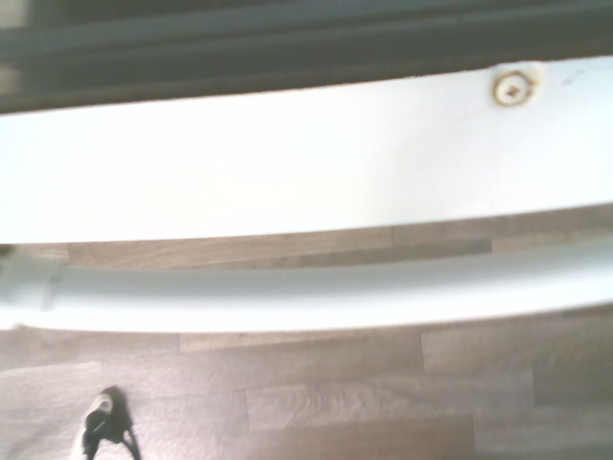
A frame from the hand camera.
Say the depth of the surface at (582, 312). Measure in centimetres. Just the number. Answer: 89.9
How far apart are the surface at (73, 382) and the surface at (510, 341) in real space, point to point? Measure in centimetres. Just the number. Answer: 68.4
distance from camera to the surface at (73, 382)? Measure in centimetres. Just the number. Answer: 92.0
